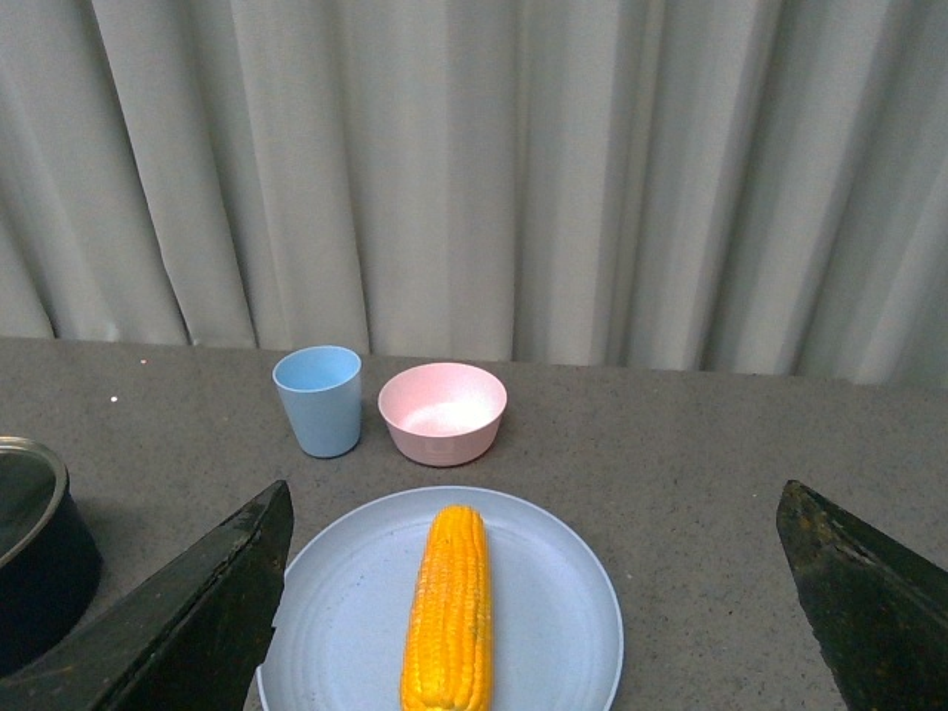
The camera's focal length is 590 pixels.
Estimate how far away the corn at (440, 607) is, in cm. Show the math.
True size ≈ 4.9 cm
Opposite edges: (413, 607), (492, 609)
Apparent size = √((492 − 413)² + (609 − 607)²) = 79 px
Depth = focal length × true size / apparent size = 590 × 4.9 / 79 = 36.6 cm
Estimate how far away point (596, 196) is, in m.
0.594
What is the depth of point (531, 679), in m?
0.356
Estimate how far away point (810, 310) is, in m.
0.662
